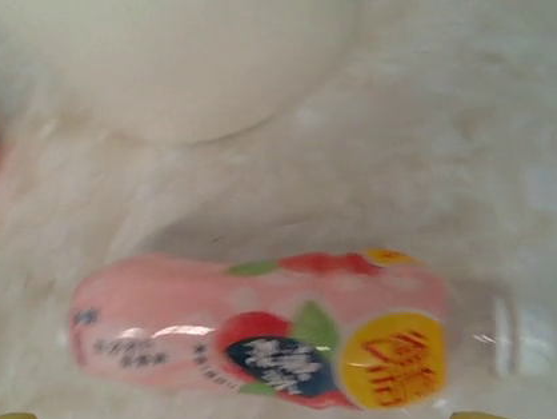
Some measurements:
Estimate the distance between the camera and the pink bottle at pixel (267, 328). I need it in centimetres. Roughly is fine. Number only. -> 21
Now determine: the spot at (376, 219) or the spot at (257, 370), which is farther from the camera? -> spot at (376, 219)
If I'm looking through this camera, how far away is the spot at (68, 364) in centimetres? Roughly is fine. Number only. -> 30
Roughly how far is the pink bottle at pixel (267, 328) from the spot at (335, 91) in the actual scene in centimetres? Roughly is fine. Number only. -> 17
Let me know the depth of the spot at (335, 91). I need it in centimetres. Roughly is fine. Number only. -> 33
Find the depth of the spot at (411, 196). I need it in centimetres. Roughly is fine. Number only. -> 29
